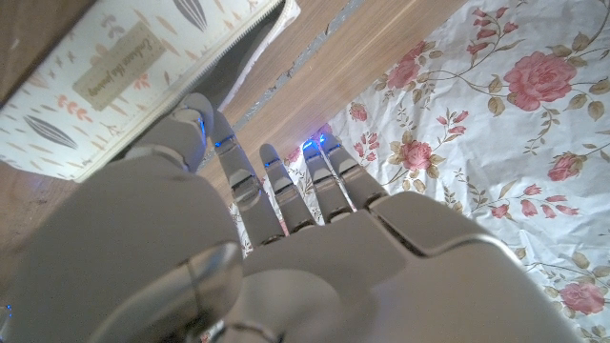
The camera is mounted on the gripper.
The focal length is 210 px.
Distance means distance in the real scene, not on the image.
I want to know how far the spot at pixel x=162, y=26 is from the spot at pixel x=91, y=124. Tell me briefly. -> ~6.6 cm
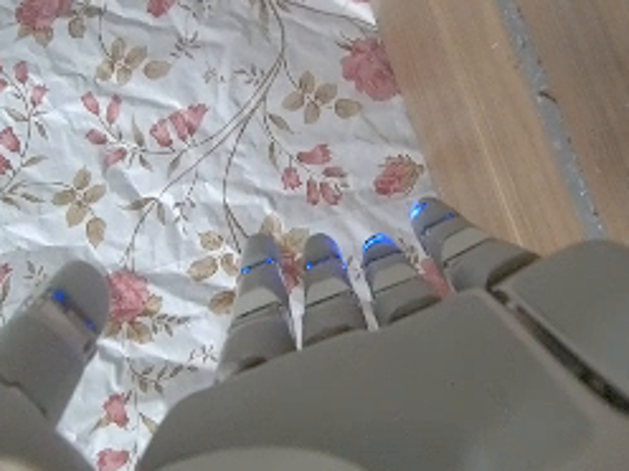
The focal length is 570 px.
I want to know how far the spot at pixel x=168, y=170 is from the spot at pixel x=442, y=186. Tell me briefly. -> ~24.0 cm
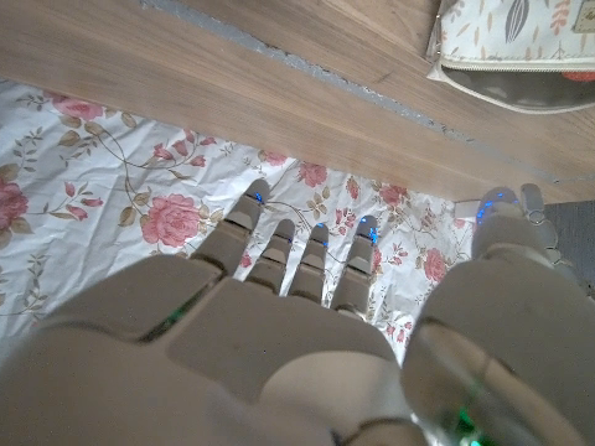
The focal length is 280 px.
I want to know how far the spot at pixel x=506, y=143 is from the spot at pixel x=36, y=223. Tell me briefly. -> ~64.5 cm
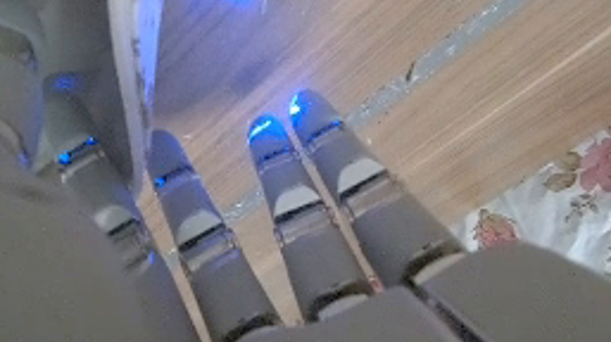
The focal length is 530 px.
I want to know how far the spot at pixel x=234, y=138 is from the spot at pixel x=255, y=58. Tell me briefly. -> ~4.6 cm
